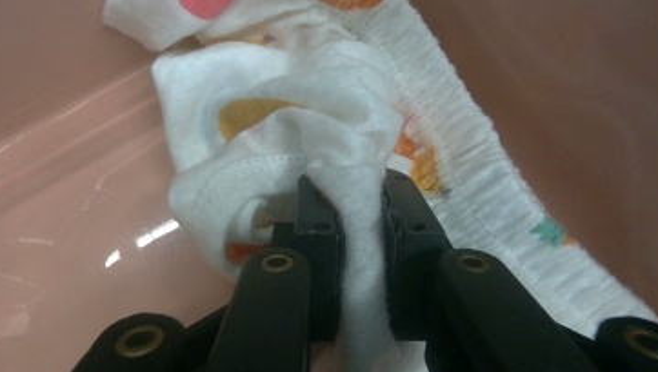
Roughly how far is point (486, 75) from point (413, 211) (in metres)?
0.082

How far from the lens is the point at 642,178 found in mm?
135

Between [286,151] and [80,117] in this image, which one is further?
[80,117]

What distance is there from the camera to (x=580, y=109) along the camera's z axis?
0.140m

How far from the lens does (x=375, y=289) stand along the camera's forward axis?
8.3 cm

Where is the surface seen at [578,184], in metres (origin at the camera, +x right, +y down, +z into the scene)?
(0.083, -0.001, 0.133)

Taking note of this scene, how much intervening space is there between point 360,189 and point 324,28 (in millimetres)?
51

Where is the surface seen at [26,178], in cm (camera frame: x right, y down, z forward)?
(-9.9, -0.2, 12.4)

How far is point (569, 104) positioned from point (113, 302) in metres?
0.165

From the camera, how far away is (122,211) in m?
0.125

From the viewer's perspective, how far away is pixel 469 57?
14.4 centimetres

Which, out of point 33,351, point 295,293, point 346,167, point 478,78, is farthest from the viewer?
point 478,78

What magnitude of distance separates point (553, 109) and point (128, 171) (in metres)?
0.147

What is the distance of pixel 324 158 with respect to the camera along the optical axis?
0.310 ft

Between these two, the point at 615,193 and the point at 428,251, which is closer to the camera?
the point at 428,251

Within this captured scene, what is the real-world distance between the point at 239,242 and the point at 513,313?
0.206 ft

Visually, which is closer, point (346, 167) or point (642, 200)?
point (346, 167)

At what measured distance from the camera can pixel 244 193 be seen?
0.096 metres

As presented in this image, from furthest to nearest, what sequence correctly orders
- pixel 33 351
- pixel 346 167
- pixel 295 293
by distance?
pixel 33 351
pixel 346 167
pixel 295 293

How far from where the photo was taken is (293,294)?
63 millimetres

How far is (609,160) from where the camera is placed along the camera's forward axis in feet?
0.446

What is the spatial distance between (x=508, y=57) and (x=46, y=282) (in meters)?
0.172

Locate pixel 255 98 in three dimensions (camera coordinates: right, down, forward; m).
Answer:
(-0.020, -0.024, 0.107)
